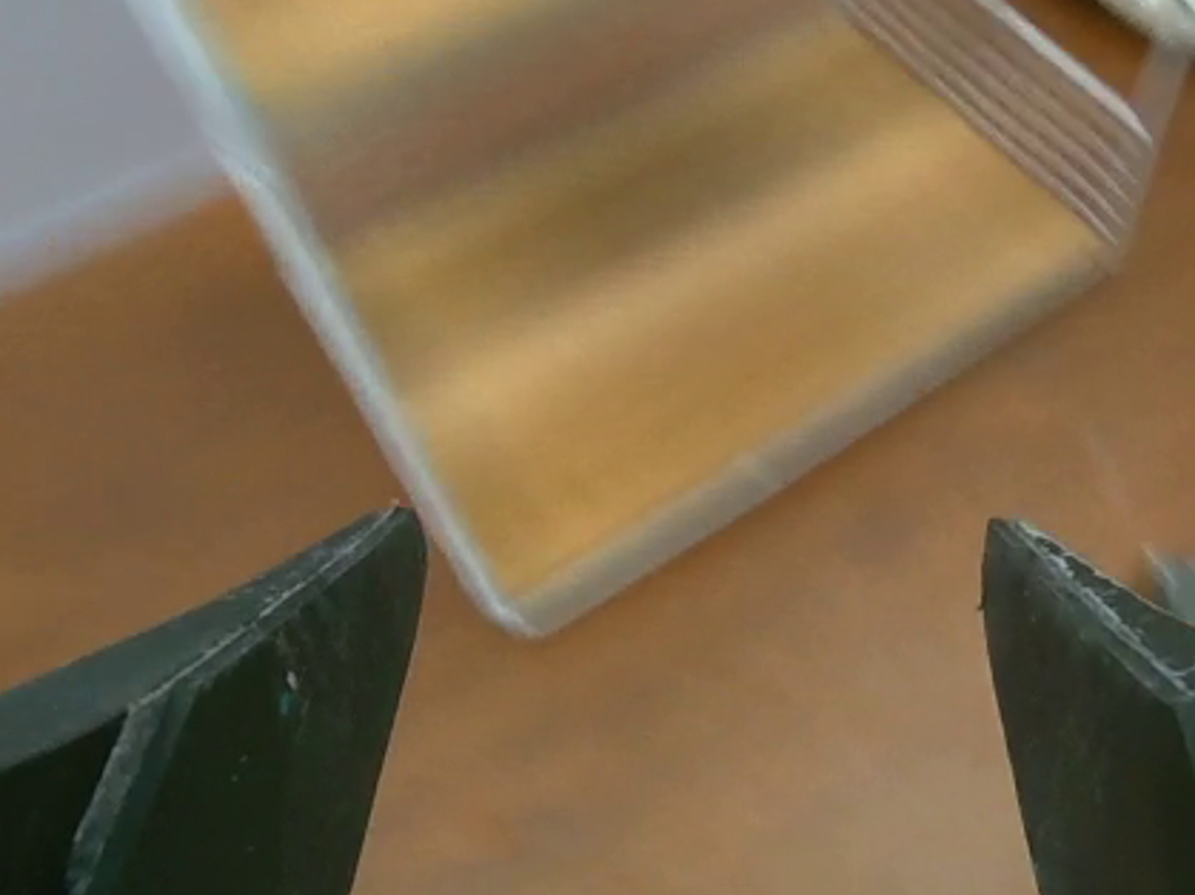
The maximum extent of the bottom tier is roughly 0.279m.
